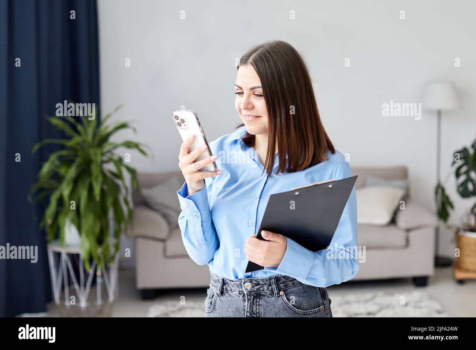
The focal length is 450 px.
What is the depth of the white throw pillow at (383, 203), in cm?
317.6
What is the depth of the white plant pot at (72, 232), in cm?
257.4
